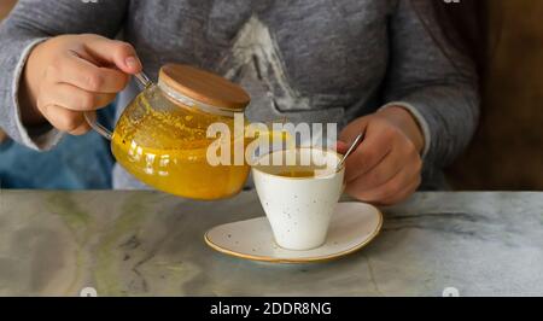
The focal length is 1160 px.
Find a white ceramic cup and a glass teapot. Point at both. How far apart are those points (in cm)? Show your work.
White ceramic cup: pixel (299, 198), depth ≈ 95.8 cm
Glass teapot: pixel (179, 133), depth ≈ 94.6 cm
Gap across the image ≈ 11.2 cm
Depth gap = 95.8 - 94.6 = 1.2 cm
Distance = √(gap across the image² + depth gap²) = √(11.2² + 1.2²) = 11.3 cm
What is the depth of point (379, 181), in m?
1.088
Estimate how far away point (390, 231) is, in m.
1.042
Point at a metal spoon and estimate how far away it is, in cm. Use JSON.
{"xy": [351, 149], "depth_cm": 105.6}
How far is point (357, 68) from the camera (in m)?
1.268
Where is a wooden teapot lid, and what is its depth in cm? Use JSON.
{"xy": [204, 87], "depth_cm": 94.7}
